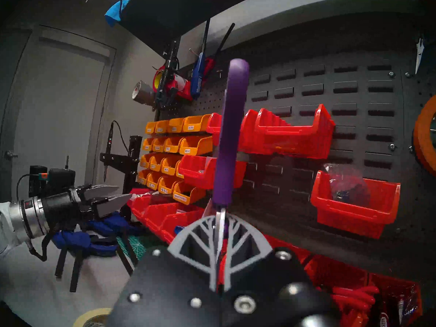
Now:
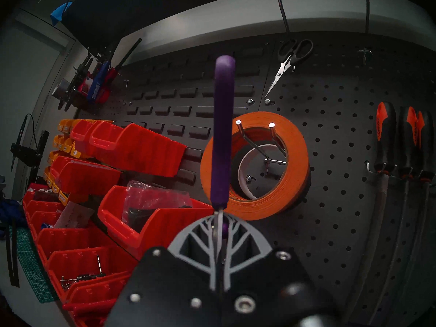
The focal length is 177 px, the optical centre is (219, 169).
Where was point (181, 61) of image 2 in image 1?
[289, 40]
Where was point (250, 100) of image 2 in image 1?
[391, 73]
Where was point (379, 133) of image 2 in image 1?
out of view
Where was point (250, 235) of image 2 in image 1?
on the gripper
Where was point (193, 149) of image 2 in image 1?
[342, 127]
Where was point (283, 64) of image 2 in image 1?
[418, 45]
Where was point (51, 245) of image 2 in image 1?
hidden
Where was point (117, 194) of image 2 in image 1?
[323, 179]
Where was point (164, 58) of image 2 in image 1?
[263, 40]
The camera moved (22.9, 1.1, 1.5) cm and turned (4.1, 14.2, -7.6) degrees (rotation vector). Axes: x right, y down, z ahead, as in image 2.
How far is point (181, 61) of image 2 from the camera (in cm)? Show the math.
Match in image 1: (289, 40)
Lens distortion: too large to triangulate
Depth ≈ 48.4 cm
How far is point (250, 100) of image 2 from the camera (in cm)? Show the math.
Match in image 1: (391, 73)
Lens distortion: too large to triangulate
Depth ≈ 34.7 cm
